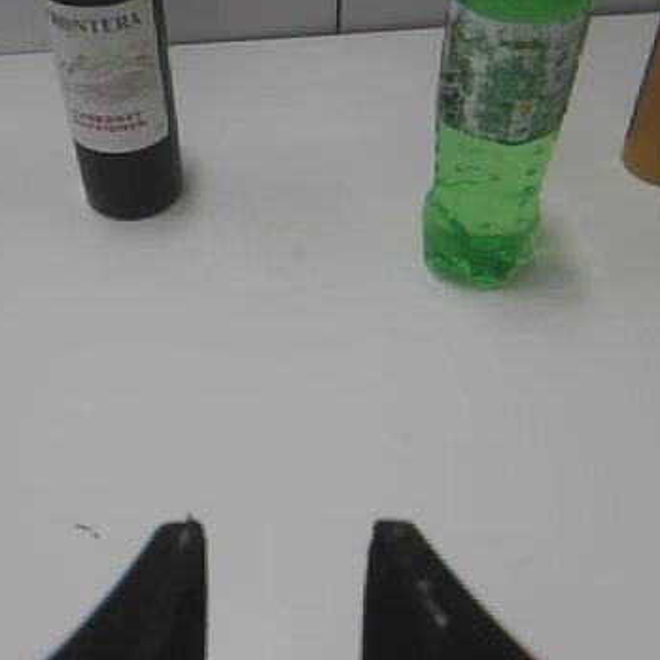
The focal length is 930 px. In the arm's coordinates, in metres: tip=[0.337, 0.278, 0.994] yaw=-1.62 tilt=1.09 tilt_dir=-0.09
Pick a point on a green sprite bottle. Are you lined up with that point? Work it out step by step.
Green sprite bottle: pixel (509, 99)
Going straight down, the gripper lands: below the image
Offset right in the image ≈ 0.113 m
Offset up in the image ≈ 0.304 m
Image right, in the arm's axes = (cos(yaw), sin(yaw)) = (cos(-1.62), sin(-1.62)) = (-0.049, -0.999)
Image up, in the arm's axes = (-sin(yaw), cos(yaw)) = (0.999, -0.049)
Move = offset right · image right + offset up · image up = 0.113 · (-0.049, -0.999) + 0.304 · (0.999, -0.049) = (0.298, -0.128) m
Target = tip + move = (0.337, 0.278) + (0.298, -0.128) = (0.635, 0.150) m
Distance to move = √(0.298² + (-0.128)²) = 0.324 m
Lined up (within 0.02 m)? 0.324 ≥ 0.02, so no
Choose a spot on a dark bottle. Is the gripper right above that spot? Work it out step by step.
Dark bottle: pixel (108, 69)
Going straight down, the gripper lands: below the image
Offset right in the image ≈ -0.074 m
Offset up in the image ≈ 0.374 m
Image right, in the arm's axes = (cos(yaw), sin(yaw)) = (cos(-1.62), sin(-1.62)) = (-0.049, -0.999)
Image up, in the arm's axes = (-sin(yaw), cos(yaw)) = (0.999, -0.049)
Move = offset right · image right + offset up · image up = -0.074 · (-0.049, -0.999) + 0.374 · (0.999, -0.049) = (0.377, 0.056) m
Target = tip + move = (0.337, 0.278) + (0.377, 0.056) = (0.714, 0.334) m
Distance to move = √(0.377² + 0.056²) = 0.381 m
Lined up (within 0.02 m)? 0.381 ≥ 0.02, so no
